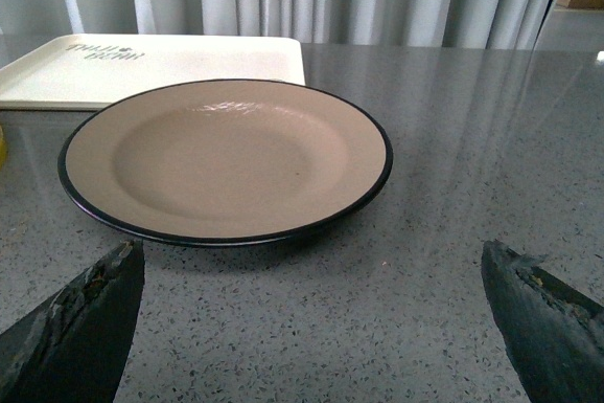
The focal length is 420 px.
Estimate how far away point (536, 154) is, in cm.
37.7
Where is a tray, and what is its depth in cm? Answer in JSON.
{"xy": [155, 70], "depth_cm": 56.3}
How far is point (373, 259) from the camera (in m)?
0.258
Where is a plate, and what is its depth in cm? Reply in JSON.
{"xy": [223, 160], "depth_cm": 32.6}
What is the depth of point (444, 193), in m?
0.323
